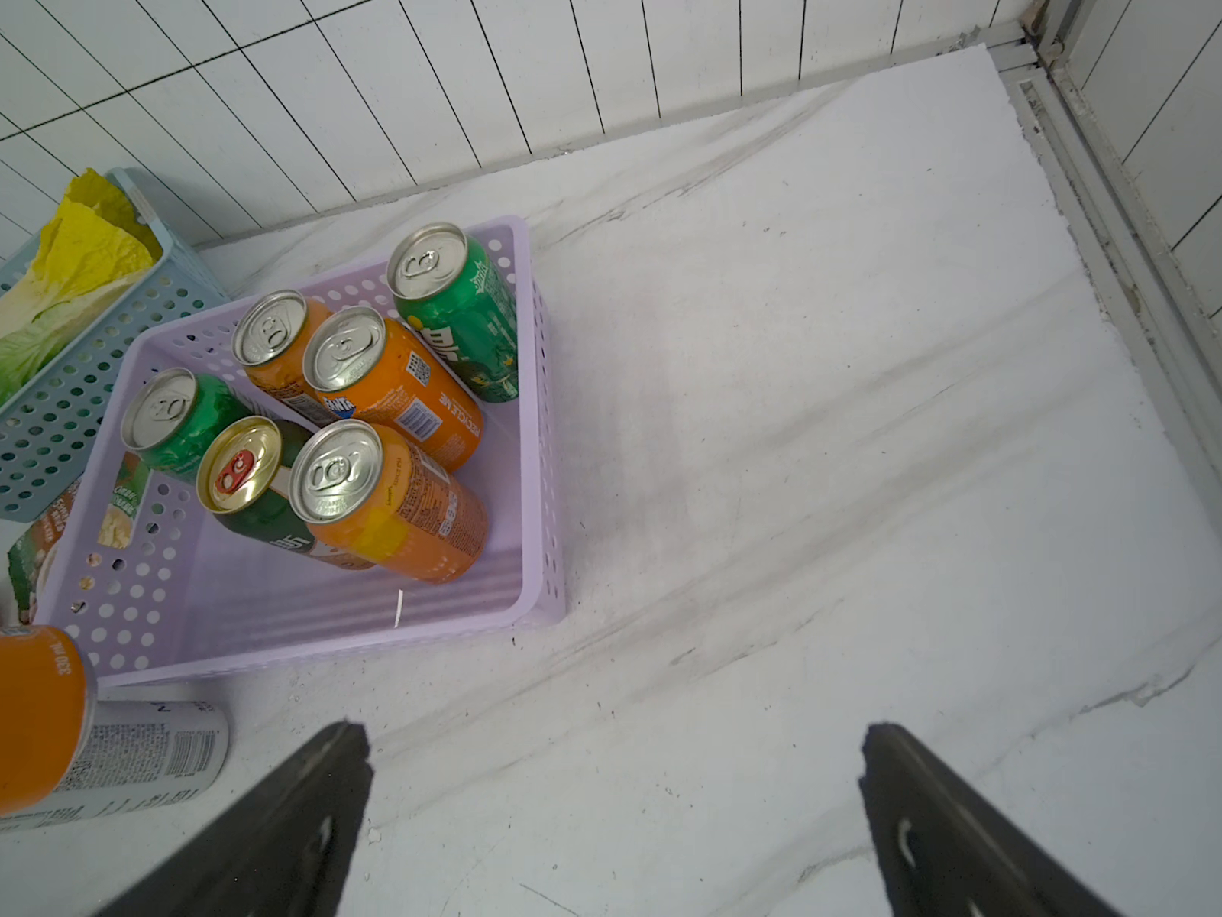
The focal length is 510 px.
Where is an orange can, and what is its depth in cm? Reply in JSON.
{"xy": [376, 377], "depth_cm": 28.9}
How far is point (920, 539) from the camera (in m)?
0.292
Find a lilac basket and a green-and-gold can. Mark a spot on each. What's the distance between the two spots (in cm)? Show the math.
Lilac basket: pixel (198, 603), depth ~ 39.8 cm
Green-and-gold can: pixel (453, 294), depth ~ 30.1 cm
Gap across the image ~ 30.0 cm
Depth gap = 39.8 - 30.1 = 9.7 cm
Distance = sqrt(gap across the image**2 + depth gap**2) = sqrt(30.0**2 + 9.7**2) = 31.5 cm
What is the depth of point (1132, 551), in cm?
26.6
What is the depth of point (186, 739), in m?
0.323
